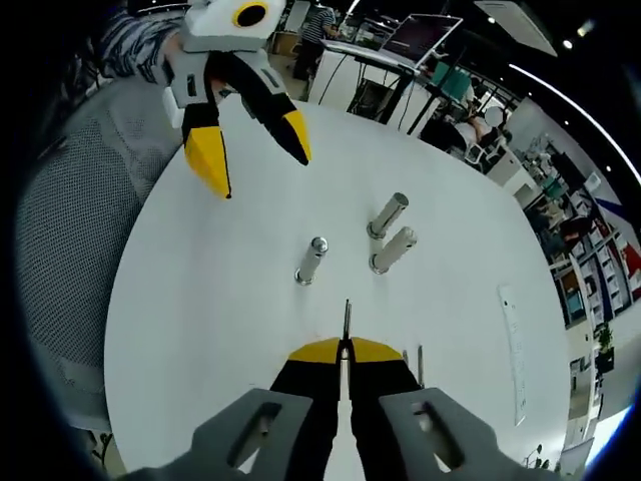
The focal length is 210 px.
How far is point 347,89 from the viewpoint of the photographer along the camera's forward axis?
152.3 cm

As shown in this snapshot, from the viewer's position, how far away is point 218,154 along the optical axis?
105mm

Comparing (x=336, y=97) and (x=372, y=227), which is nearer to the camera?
(x=372, y=227)

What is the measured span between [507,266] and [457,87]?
1545 mm

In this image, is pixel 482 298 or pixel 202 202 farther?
pixel 482 298

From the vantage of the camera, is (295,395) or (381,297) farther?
(381,297)

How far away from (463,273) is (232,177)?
0.361 meters

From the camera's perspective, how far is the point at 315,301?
0.196m

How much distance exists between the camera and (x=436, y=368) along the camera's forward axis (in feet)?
0.633

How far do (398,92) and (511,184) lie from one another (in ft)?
9.797

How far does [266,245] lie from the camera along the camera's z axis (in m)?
0.210

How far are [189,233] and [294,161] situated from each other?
0.180 metres

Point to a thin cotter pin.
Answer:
[347,319]

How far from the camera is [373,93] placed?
6.339ft

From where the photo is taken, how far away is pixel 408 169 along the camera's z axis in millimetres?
390

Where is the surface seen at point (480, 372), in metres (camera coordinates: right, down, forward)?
(0.207, 0.179, 0.204)

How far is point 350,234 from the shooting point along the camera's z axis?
0.251m

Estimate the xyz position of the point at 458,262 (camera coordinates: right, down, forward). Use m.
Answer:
(0.200, 0.027, 0.297)
